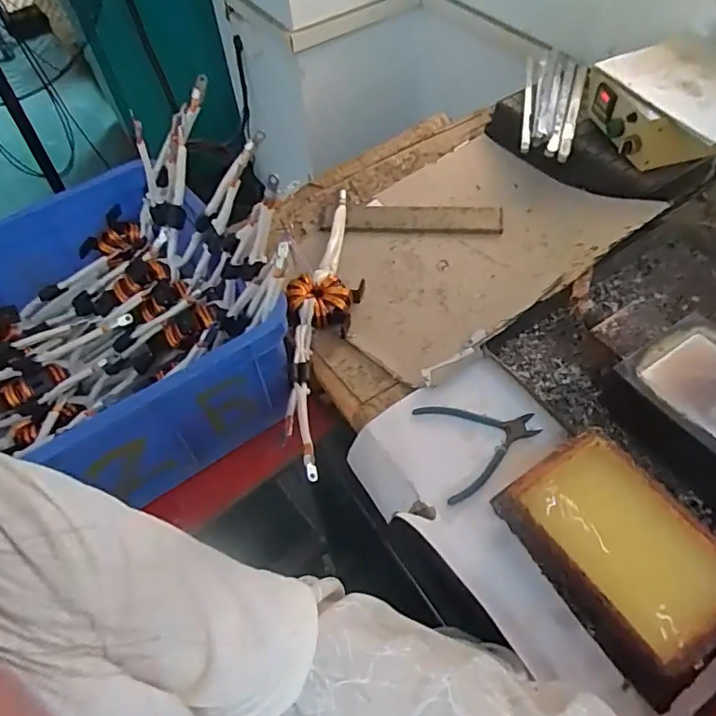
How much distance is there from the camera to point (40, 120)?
229.6cm

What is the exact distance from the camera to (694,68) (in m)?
0.836

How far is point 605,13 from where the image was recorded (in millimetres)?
1028

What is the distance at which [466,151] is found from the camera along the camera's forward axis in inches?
39.77

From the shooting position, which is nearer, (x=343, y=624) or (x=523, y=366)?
(x=343, y=624)

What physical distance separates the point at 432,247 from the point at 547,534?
51.0cm

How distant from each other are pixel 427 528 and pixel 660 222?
605mm

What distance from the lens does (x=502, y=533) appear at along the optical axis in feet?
1.918

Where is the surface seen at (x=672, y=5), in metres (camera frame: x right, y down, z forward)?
(0.519, -0.582, 0.897)

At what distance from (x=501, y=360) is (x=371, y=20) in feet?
3.513

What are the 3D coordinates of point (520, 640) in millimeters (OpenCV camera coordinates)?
(156, 271, 521)

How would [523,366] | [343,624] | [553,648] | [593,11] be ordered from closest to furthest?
[343,624] → [553,648] → [523,366] → [593,11]

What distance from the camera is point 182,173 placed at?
0.766m

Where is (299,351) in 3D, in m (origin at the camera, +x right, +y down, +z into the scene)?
(-0.079, -0.009, 0.736)

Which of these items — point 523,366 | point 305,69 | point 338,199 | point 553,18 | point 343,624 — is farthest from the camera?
point 305,69

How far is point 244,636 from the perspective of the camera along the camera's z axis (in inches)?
11.12

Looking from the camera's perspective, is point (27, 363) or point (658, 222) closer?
point (27, 363)

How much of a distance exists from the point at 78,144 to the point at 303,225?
1.584 metres

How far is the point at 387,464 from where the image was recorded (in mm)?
658

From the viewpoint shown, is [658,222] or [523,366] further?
[658,222]

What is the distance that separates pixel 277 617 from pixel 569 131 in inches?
35.32

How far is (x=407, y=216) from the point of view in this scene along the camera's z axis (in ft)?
3.012

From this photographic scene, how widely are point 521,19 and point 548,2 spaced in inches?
3.49
